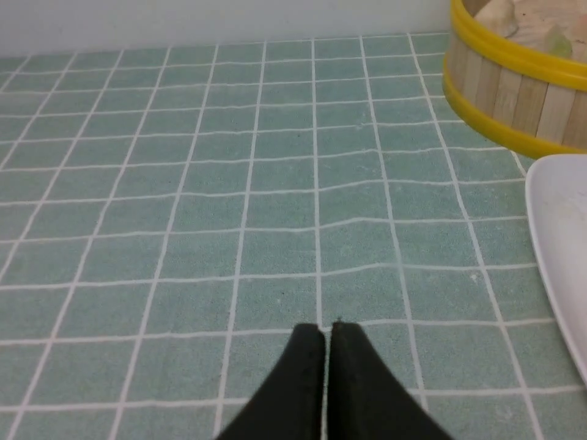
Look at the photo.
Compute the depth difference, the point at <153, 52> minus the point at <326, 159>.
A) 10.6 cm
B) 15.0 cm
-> B)
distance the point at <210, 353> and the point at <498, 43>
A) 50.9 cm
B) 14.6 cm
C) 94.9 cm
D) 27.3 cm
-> D)
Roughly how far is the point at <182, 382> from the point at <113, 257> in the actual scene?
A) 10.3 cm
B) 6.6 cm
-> A)
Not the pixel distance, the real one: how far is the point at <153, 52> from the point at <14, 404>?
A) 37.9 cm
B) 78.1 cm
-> A)
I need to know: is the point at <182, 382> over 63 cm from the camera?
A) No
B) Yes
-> A)
